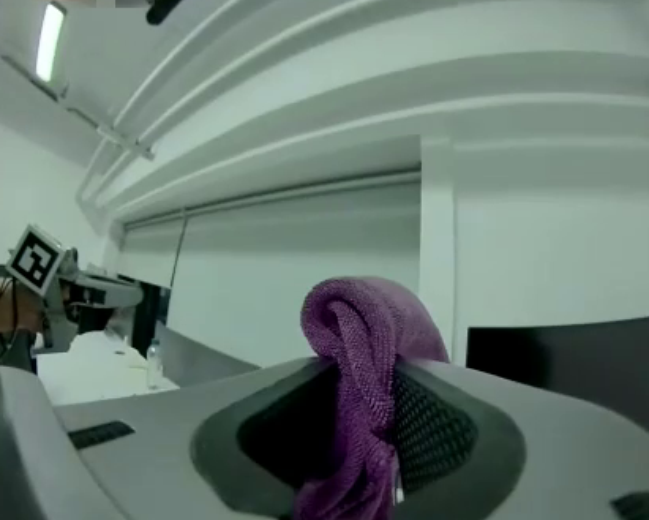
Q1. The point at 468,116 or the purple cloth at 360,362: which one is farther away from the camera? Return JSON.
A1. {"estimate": "point at 468,116"}

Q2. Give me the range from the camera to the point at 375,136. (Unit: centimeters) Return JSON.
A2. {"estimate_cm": 75.6}

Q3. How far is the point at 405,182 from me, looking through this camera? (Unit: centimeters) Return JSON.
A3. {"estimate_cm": 87.3}

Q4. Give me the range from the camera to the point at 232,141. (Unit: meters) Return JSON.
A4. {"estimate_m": 1.174}

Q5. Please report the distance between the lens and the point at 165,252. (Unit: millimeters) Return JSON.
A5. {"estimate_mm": 1821}

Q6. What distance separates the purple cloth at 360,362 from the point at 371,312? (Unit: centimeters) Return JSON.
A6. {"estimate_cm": 2.2}

